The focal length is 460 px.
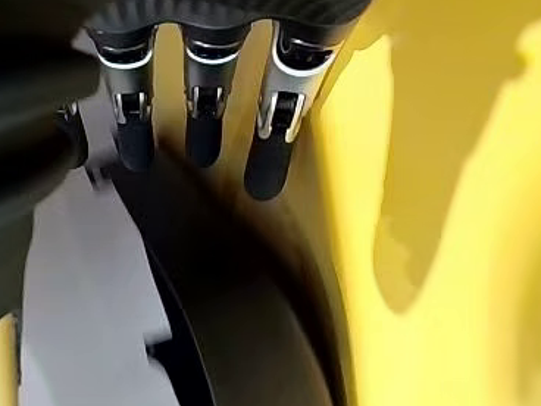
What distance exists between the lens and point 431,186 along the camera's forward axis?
0.134 meters

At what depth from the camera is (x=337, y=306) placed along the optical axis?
182 millimetres

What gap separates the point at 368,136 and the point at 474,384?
77 millimetres

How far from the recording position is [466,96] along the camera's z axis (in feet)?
0.390

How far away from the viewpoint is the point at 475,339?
0.137 meters

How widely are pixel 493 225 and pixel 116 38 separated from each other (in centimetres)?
10.6

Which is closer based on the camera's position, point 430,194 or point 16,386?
point 16,386

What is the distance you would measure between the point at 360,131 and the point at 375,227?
3.0 centimetres

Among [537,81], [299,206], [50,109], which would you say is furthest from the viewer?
[299,206]

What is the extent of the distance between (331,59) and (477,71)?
0.104 ft

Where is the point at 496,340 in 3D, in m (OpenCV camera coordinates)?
(0.057, 0.036, 0.131)

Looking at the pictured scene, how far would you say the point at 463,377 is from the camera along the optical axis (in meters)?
0.144

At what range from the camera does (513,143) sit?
11.4 cm

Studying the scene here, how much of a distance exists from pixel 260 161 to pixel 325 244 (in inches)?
1.58

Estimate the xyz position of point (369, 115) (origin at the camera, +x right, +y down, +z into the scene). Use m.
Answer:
(0.027, -0.025, 0.142)

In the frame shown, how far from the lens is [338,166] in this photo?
0.521ft

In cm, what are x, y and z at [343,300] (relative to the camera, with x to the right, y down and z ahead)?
(2.6, 3.7, 17.8)

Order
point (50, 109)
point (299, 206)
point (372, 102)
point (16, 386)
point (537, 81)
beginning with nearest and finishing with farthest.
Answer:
1. point (50, 109)
2. point (16, 386)
3. point (537, 81)
4. point (372, 102)
5. point (299, 206)

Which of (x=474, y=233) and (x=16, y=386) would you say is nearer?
(x=16, y=386)

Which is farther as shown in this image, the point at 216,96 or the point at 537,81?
the point at 216,96

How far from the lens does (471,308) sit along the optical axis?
13.5 cm

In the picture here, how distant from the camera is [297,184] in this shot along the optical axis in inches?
7.05
